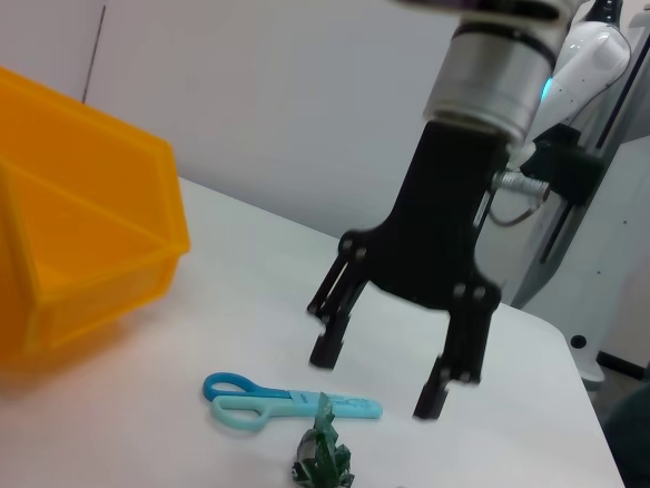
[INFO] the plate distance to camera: No plate in this image.
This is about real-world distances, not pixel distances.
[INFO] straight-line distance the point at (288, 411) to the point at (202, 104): 484 mm.
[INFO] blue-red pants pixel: Not in this picture.
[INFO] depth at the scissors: 427 mm.
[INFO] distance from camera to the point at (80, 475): 321 mm.
